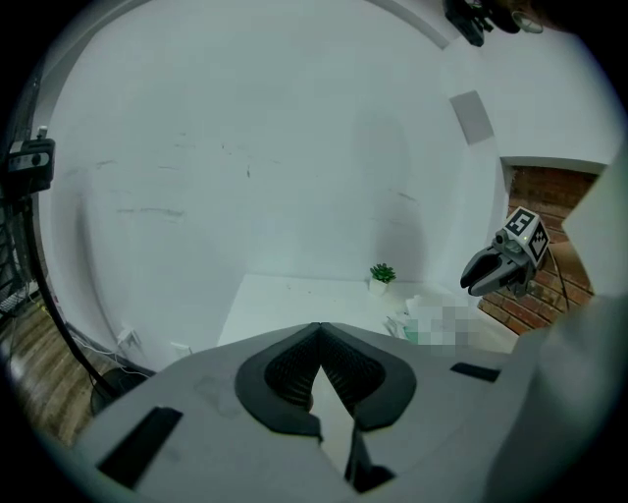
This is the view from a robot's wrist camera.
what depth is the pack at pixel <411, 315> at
10.0 inches
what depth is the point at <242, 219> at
13.0 inches
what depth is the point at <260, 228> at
13.6 inches
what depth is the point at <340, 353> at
2.9 inches
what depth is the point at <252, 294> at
11.5 inches
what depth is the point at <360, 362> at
2.4 inches
